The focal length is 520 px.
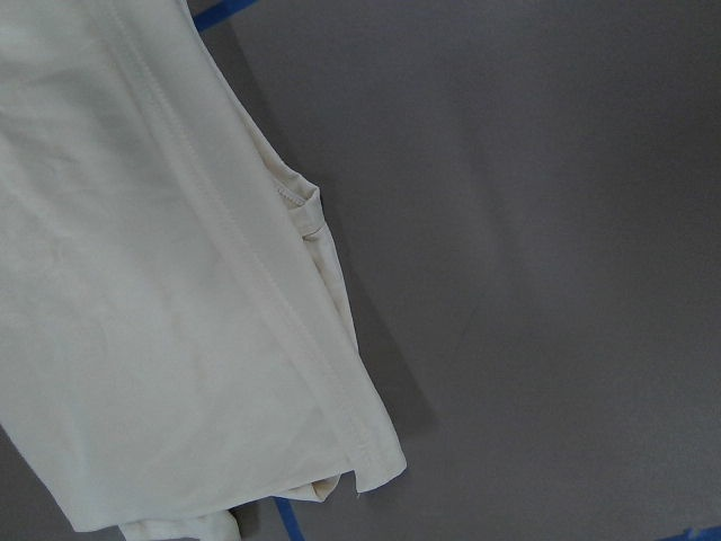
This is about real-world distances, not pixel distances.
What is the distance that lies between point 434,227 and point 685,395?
6.71 inches

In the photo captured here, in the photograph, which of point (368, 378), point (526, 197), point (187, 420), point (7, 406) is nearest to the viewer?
point (526, 197)

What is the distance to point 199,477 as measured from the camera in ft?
1.122

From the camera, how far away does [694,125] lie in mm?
275

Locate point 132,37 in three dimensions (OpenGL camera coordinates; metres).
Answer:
(-0.136, 0.137, -0.307)

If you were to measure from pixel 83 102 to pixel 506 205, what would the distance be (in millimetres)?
267

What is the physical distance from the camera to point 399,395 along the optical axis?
325 mm

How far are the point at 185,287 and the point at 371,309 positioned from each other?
0.121 metres

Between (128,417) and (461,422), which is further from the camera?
(128,417)

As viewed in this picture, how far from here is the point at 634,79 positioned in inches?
10.93

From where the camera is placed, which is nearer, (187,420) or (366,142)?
(366,142)

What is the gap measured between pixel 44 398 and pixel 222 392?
0.129m

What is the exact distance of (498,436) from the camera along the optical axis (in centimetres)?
31.6

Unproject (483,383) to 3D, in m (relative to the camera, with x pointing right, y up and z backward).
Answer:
(0.073, -0.069, -0.313)

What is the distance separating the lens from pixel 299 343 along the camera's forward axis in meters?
0.320

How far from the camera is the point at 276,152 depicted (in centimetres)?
31.7

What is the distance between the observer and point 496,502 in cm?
32.1

